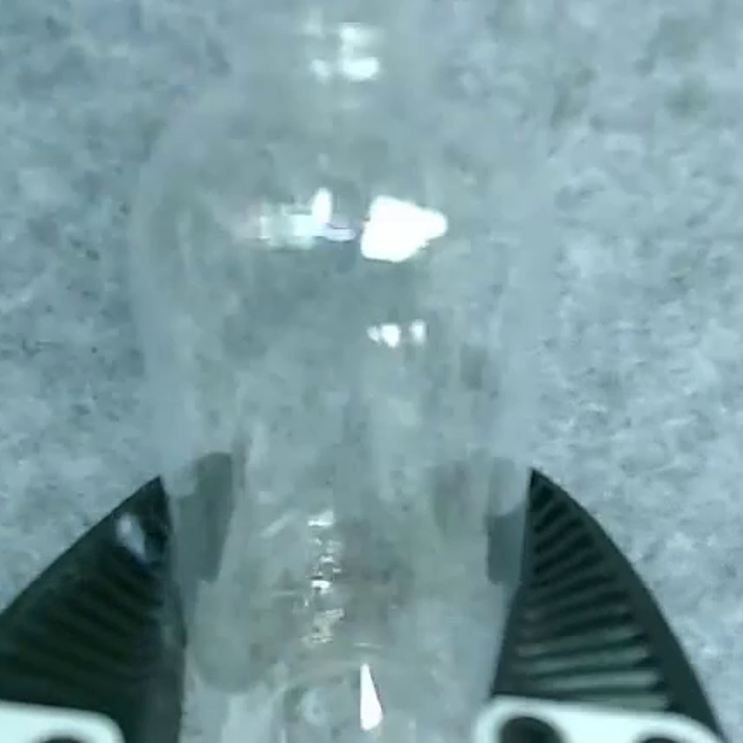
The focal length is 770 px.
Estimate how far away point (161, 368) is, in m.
0.118
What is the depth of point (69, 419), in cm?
12.3
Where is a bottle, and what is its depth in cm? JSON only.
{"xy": [337, 245], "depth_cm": 10.2}
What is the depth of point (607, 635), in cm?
8.5
